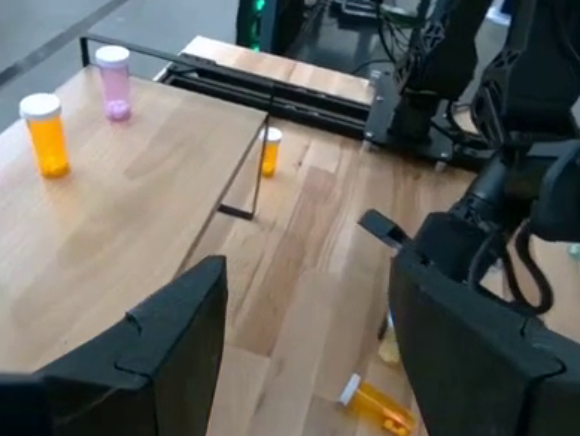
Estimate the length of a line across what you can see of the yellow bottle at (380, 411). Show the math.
True span ≈ 6.3 cm
Edge pixels: (347, 388), (410, 432)
Apparent span = √((410 - 347)² + (432 - 388)²) = 77 px
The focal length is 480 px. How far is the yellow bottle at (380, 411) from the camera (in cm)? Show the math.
Distance from the camera = focal length · true span / apparent span = 480 · 6.3 / 77 = 39.3 cm
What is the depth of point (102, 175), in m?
0.384
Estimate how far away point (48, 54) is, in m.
2.332
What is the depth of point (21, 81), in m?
2.143
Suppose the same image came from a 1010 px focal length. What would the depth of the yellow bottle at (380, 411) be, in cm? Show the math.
Distance from the camera = focal length · true span / apparent span = 1010 · 6.3 / 77 = 82.6 cm
